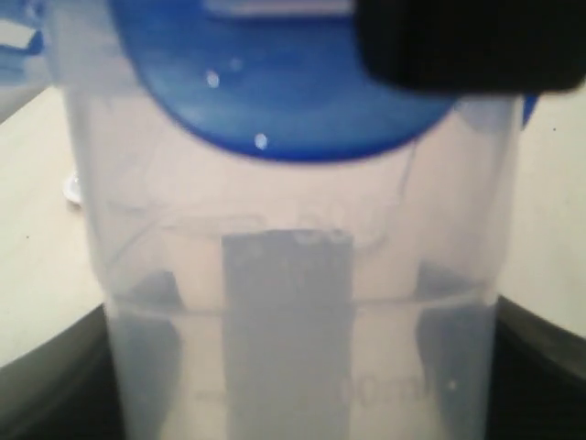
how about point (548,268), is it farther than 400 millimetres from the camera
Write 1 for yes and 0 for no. 0
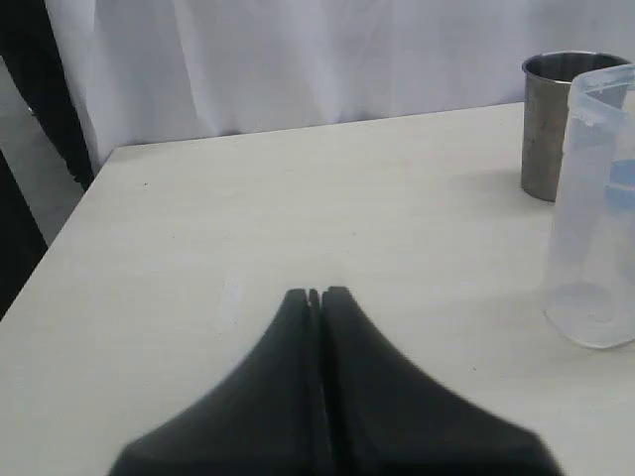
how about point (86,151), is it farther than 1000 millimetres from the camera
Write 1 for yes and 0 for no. 0
